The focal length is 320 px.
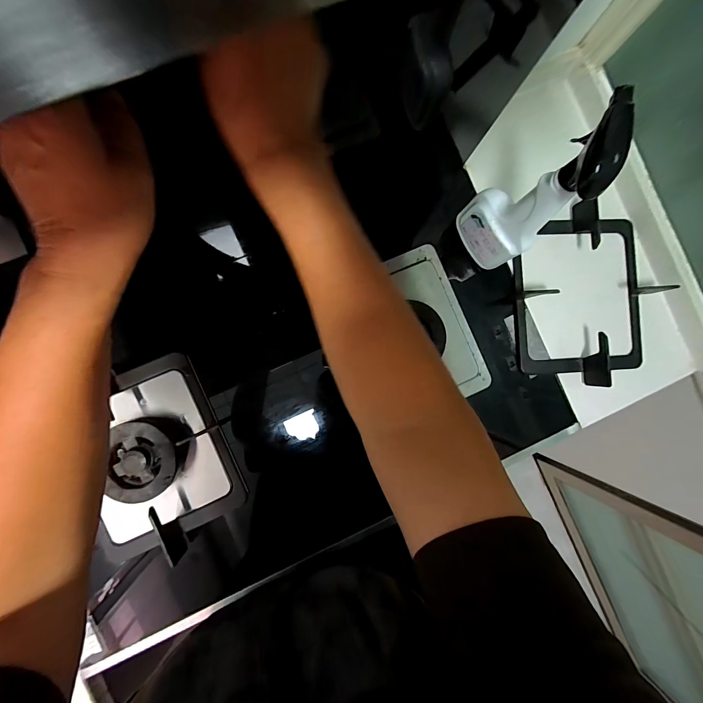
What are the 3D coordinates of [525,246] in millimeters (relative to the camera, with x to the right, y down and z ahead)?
(251, -151, 464)

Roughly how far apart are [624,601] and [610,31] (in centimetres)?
173.1

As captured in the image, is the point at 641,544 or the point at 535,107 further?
the point at 641,544

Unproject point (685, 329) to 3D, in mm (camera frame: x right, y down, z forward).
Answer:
(617, -41, 598)

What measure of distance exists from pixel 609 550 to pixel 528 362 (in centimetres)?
114.6

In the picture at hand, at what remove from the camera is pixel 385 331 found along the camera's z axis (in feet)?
0.824

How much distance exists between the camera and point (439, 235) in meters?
0.636

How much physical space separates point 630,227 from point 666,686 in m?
1.661

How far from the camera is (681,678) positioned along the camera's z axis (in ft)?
3.585

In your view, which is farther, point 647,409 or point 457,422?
point 647,409

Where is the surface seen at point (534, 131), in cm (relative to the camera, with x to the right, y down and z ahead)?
(36.0, -43.3, 63.6)

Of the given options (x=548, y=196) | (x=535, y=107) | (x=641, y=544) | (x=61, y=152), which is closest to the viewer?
(x=61, y=152)

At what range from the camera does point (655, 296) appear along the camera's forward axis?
589 mm

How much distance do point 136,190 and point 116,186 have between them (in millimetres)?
11

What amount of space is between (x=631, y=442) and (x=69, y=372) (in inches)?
52.19

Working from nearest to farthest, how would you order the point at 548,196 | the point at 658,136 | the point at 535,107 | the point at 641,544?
1. the point at 548,196
2. the point at 658,136
3. the point at 535,107
4. the point at 641,544

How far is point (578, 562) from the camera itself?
1502mm

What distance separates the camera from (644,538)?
1.010 m

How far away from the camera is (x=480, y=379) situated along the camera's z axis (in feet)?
1.834

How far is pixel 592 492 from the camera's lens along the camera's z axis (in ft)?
3.821

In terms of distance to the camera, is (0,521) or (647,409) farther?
(647,409)

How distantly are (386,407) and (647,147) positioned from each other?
0.659 metres

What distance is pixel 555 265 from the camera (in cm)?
62.6
